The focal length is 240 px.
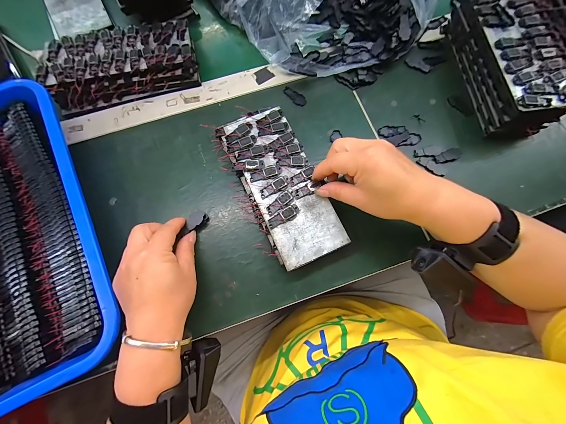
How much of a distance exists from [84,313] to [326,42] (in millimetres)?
465

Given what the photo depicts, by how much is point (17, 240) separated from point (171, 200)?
0.164 m

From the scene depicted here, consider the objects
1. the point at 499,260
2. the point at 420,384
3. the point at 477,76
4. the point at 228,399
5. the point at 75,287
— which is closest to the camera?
the point at 420,384

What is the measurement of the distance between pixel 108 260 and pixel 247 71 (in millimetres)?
320

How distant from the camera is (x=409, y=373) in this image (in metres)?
0.213

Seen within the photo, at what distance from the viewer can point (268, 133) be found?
1.011ft

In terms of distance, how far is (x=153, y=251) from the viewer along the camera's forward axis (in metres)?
0.227

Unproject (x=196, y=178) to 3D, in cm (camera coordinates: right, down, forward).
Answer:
(-11.5, -4.5, 32.4)

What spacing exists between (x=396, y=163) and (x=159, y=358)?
27.3 centimetres

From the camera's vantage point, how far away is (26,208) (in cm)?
28.7

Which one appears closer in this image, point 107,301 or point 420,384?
point 420,384

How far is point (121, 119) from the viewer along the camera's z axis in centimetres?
34.1

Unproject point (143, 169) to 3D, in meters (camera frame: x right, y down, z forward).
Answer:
(-0.188, -0.057, 0.326)

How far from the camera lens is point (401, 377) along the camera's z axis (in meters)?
0.213

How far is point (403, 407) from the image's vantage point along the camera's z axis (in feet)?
0.644

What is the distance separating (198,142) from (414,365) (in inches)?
13.88

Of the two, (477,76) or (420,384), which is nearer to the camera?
(420,384)

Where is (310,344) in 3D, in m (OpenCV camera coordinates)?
(0.035, 0.169, 0.309)

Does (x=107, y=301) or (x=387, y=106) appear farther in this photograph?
(x=387, y=106)

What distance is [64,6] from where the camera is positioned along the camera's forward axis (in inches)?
15.01

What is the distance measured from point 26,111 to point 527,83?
0.618m

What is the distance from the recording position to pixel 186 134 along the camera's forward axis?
1.118ft

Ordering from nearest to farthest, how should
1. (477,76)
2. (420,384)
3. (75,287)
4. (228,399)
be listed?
(420,384) → (75,287) → (477,76) → (228,399)
